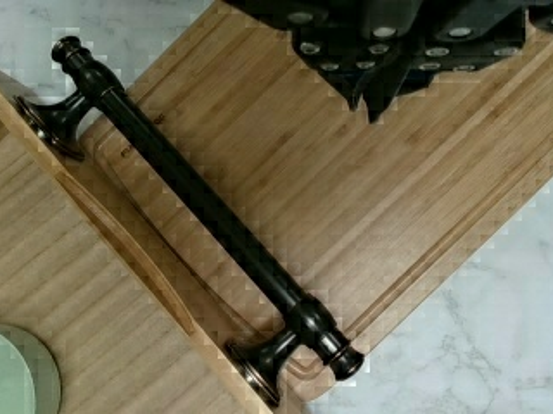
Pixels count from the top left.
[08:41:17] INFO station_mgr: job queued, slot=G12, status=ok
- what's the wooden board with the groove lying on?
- a marbled white-grey surface
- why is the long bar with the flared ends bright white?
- it isn't white, it's a dark, nearly black bar with some bronze-looking edges.
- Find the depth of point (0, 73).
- 403 millimetres
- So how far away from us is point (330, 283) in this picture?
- 426 millimetres
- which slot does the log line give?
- G12
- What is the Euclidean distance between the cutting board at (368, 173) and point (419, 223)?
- 56 millimetres
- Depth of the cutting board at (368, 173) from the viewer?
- 435 millimetres
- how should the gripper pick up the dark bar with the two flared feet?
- grip it around the middle of the straight bar, between the two feet, and lift it gently.
